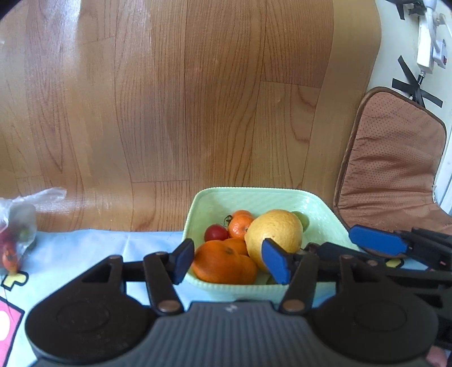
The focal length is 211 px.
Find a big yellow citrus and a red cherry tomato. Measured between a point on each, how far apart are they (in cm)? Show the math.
Big yellow citrus: pixel (278, 229), depth ≈ 18.9 cm
Red cherry tomato: pixel (216, 233), depth ≈ 23.7 cm
Gap across the image ≈ 6.2 cm
Depth gap = 23.7 - 18.9 = 4.8 cm
Total distance = √(gap across the image² + depth gap²) = √(6.2² + 4.8²) = 7.8 cm
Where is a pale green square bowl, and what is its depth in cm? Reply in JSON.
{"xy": [226, 198], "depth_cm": 29.3}
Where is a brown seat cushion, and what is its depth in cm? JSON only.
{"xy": [396, 158], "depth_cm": 30.3}
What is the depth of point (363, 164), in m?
0.307
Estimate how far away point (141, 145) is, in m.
0.257
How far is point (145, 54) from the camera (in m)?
0.189
